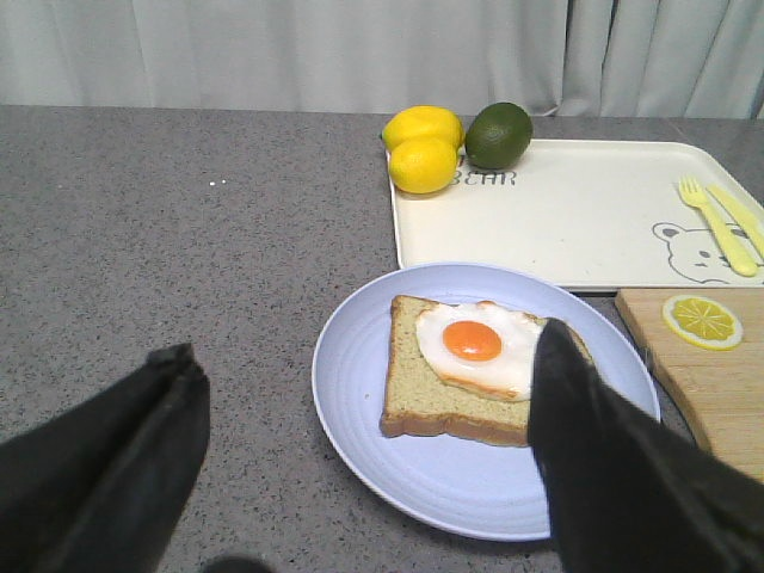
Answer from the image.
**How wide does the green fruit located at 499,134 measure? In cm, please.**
7.1 centimetres

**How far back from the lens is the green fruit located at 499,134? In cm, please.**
61.8 centimetres

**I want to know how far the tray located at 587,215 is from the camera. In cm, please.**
59.1 centimetres

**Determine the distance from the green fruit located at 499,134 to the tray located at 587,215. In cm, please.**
12.4 centimetres

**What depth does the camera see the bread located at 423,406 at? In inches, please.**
14.7 inches

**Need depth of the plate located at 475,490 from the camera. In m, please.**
0.352 metres

